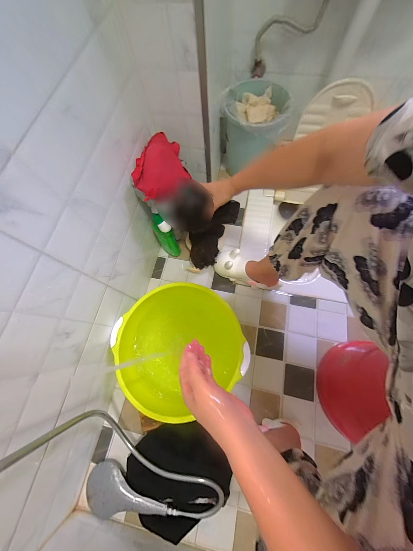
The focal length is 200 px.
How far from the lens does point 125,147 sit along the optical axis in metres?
0.497

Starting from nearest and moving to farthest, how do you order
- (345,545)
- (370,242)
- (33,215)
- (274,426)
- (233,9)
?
1. (345,545)
2. (33,215)
3. (370,242)
4. (274,426)
5. (233,9)

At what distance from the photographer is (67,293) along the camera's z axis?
40.0 cm

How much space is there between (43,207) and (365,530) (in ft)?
2.031

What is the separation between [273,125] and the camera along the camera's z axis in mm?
657

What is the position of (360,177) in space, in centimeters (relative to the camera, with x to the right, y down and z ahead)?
(22.4, -14.2, 28.4)

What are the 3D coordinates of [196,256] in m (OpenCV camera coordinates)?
(-0.037, -0.069, 0.717)

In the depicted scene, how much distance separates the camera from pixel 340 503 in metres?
0.268

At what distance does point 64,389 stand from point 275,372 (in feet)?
1.953

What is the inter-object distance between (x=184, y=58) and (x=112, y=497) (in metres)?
1.149

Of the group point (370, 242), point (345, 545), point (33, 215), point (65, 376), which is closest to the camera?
point (345, 545)

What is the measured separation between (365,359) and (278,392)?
0.270 metres

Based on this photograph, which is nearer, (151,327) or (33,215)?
(33,215)

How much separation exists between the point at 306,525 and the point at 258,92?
43.56 inches

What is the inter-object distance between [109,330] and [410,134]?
0.686 meters

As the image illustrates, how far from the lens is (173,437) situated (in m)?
0.562

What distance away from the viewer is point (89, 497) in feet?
1.881

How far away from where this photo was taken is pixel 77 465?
1.841 feet

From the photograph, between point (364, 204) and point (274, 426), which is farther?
point (274, 426)

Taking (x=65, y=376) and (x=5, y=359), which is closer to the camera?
(x=5, y=359)

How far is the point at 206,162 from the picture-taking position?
71.4cm

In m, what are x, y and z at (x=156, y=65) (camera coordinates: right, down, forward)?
(-0.124, -0.518, 0.484)

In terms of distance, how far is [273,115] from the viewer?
73.5 cm
